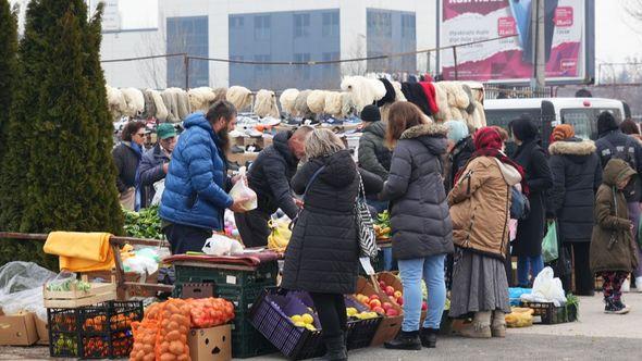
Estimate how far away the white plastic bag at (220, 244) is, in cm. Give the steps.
Edges: (204, 243), (243, 248)
Actual span ≈ 30.3 cm
Span in the image = √((243 - 204)² + (248 - 243)²) = 39 px
Focal length ≈ 1230 px
Distance = focal length · actual span / span in the image = 1230 · 30.3 / 39 = 955.6 cm
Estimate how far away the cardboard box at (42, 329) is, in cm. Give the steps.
Edges: (36, 314), (39, 344)
Actual span ≈ 25.7 cm
Span in the image = √((39 - 36)² + (344 - 314)²) = 30 px
Distance = focal length · actual span / span in the image = 1230 · 25.7 / 30 = 1053.7 cm
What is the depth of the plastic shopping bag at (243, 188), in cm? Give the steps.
Edges: (239, 168), (255, 208)
Actual span ≈ 35.9 cm
Span in the image = √((255 - 239)² + (208 - 168)²) = 43 px
Distance = focal length · actual span / span in the image = 1230 · 35.9 / 43 = 1026.9 cm
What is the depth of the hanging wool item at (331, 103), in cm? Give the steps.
Edges: (332, 91), (332, 115)
Actual span ≈ 34.7 cm
Span in the image = 115 - 91 = 24 px
Distance = focal length · actual span / span in the image = 1230 · 34.7 / 24 = 1778.4 cm
